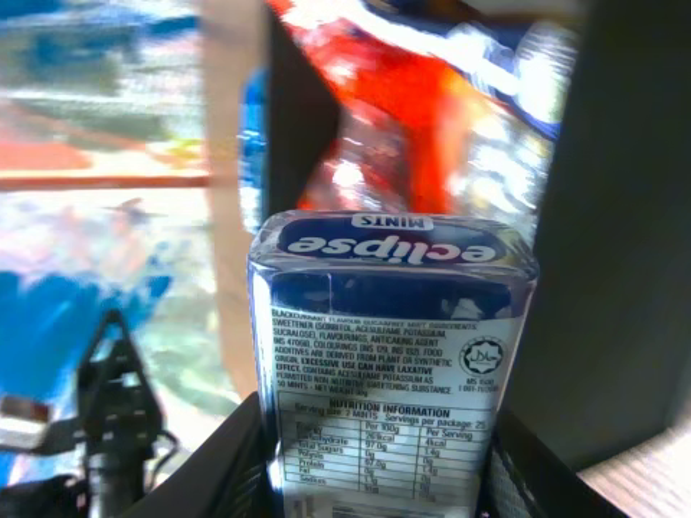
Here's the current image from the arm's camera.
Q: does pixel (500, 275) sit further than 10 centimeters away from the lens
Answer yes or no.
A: No
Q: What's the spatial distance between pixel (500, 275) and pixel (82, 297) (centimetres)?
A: Best guess: 108.7 centimeters.
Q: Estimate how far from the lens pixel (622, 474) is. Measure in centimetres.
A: Around 15.6 centimeters.
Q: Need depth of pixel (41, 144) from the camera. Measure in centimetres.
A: 90.8 centimeters, roughly.
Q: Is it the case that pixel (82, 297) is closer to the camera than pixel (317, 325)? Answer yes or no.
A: No
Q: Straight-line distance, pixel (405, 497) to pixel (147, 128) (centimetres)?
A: About 102.5 centimeters, straight-line.
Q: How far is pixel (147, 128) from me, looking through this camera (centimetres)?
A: About 96.8 centimeters.
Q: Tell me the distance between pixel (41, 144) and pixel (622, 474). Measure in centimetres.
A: 104.8 centimeters or so.
